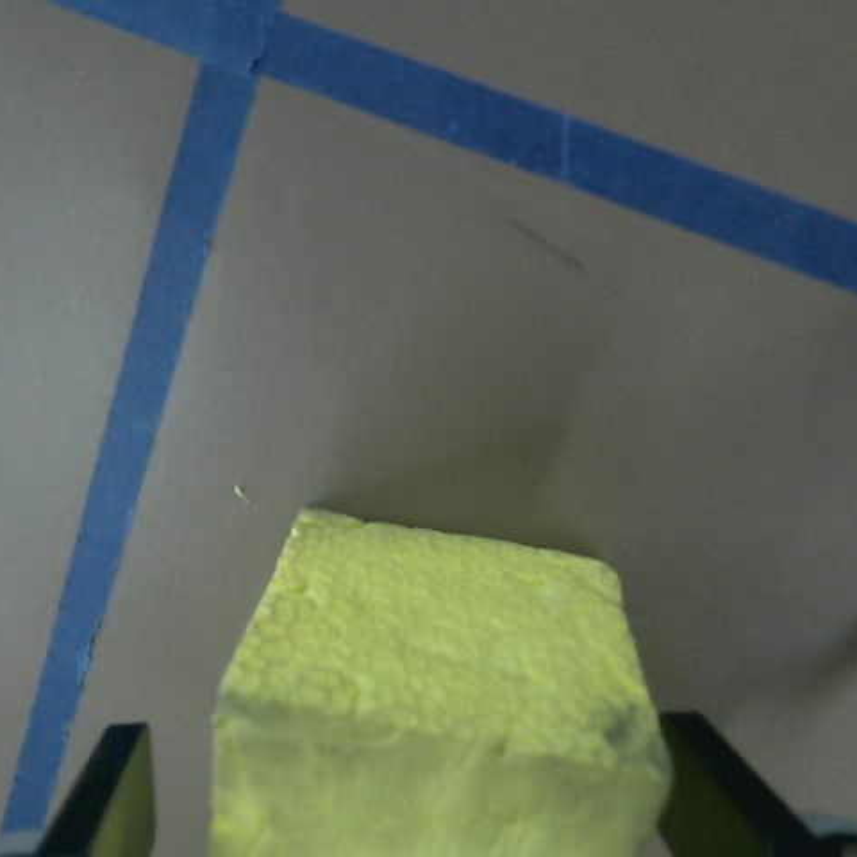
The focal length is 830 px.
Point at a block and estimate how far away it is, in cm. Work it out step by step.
Pixel: (436, 697)
Edge pixels: (222, 683), (643, 683)
Size in pixels = 643 - 222 = 421 px
True size ≈ 5.9 cm
Distance from the camera = focal length × true size / size in pixels = 830 × 5.9 / 421 = 11.6 cm
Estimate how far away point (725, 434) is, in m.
0.142
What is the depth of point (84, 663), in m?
0.180
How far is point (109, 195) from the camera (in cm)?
14.5
